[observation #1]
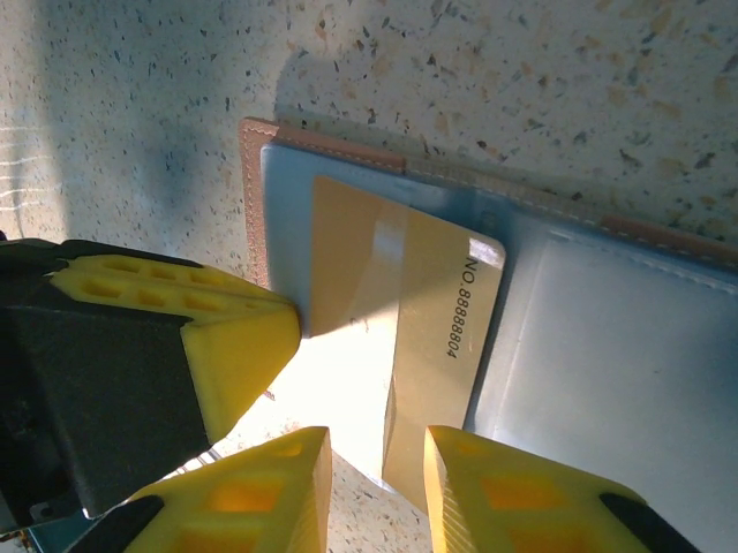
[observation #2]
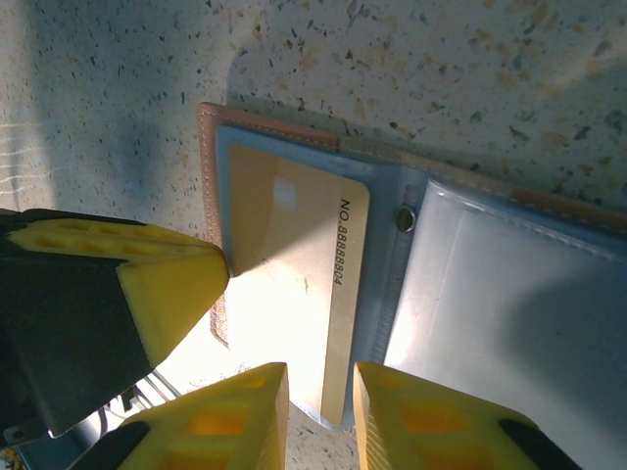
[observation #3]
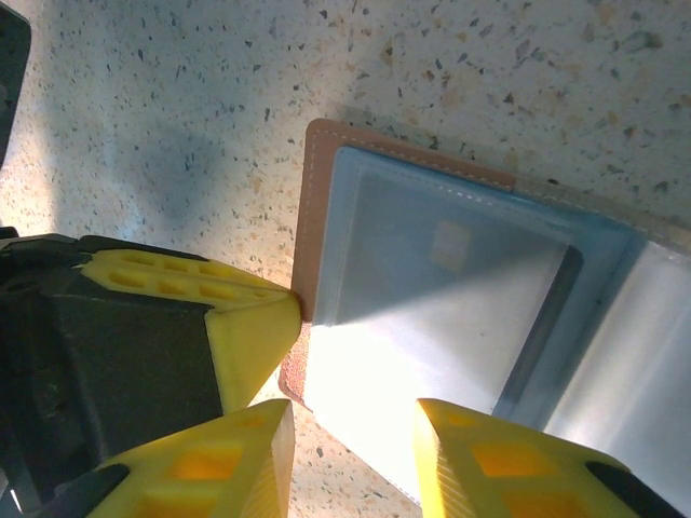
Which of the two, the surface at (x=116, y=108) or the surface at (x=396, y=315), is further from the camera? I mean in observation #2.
surface at (x=116, y=108)
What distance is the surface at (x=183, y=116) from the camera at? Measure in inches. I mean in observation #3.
6.4
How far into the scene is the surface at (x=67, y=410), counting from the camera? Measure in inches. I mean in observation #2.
4.4
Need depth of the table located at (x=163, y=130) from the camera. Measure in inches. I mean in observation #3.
6.8
